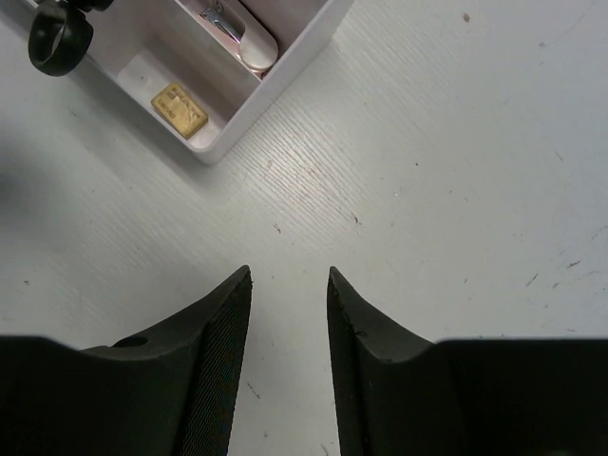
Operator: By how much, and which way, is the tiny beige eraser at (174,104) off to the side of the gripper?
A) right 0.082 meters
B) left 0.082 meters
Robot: B)
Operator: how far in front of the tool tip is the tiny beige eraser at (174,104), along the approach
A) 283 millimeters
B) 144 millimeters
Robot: B)
